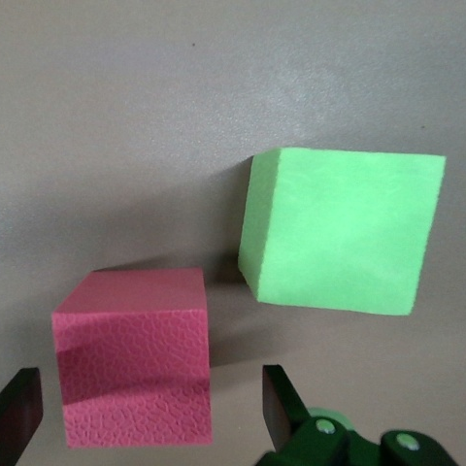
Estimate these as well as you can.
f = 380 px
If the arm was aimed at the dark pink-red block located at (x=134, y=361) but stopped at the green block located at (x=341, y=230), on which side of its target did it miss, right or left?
Right
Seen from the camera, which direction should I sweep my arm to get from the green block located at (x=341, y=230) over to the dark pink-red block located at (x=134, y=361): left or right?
Left
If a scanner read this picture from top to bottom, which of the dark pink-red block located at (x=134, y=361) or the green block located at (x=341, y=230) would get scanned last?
The dark pink-red block
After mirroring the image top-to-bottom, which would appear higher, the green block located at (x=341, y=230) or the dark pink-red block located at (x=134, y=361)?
The dark pink-red block
